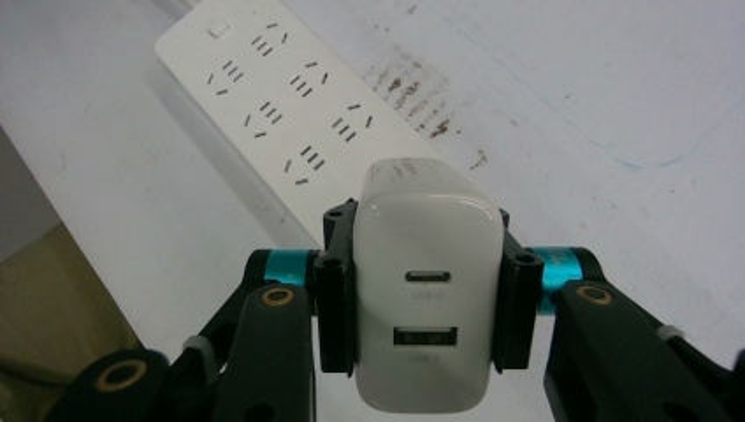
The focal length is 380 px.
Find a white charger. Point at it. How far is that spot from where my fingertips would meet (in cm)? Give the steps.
Where the fingertips would meet: at (402, 232), depth ≈ 11.2 cm
White charger: at (426, 299), depth ≈ 8.0 cm
Ahead = object depth − fingertip depth = 8.0 − 11.2 = -3.2 cm
Right of the fingertips ≈ 0.3 cm
Down from the fingertips ≈ 1.2 cm
Straight-line distance = √(ahead² + right² + down²) = √((-3.2)² + 0.3² + 1.2²) = 3.4 cm
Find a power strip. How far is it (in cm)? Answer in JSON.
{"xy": [290, 115], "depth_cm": 23.7}
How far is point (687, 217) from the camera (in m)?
0.222
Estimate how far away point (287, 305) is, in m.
0.069
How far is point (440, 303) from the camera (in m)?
0.080
